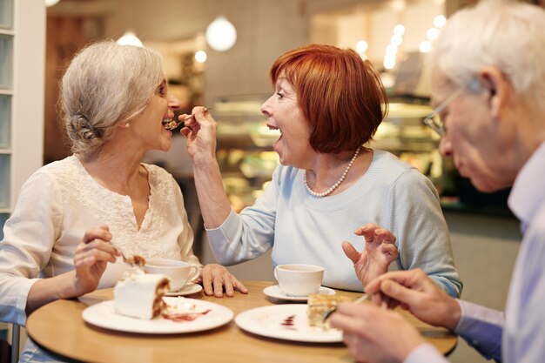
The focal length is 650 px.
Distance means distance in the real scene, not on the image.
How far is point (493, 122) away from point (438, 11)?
6.55 meters

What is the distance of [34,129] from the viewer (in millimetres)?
2930

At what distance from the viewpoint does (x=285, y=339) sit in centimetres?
137

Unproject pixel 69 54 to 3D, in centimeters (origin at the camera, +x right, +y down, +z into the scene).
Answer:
(-355, -222, 1127)

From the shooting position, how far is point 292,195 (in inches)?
92.3

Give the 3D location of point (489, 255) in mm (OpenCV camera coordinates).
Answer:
(1476, 503, 4383)

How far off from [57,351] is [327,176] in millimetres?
1212

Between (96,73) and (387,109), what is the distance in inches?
40.3

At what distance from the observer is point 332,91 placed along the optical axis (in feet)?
7.16

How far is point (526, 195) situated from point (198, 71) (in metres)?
8.40

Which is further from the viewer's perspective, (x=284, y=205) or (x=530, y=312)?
(x=284, y=205)

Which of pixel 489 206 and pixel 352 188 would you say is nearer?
pixel 352 188

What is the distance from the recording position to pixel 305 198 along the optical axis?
89.8 inches

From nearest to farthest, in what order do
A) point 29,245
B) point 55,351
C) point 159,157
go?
point 55,351 → point 29,245 → point 159,157

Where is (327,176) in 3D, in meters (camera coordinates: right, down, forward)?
(0.19, -0.02, 2.27)

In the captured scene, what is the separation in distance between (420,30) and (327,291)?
6.29 m

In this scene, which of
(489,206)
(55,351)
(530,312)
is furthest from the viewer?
(489,206)

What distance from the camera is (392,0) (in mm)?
6746

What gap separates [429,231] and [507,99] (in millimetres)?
911

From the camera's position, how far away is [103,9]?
10898 mm

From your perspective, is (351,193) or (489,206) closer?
(351,193)

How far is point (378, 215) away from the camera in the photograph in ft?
6.89

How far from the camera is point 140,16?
33.5 ft
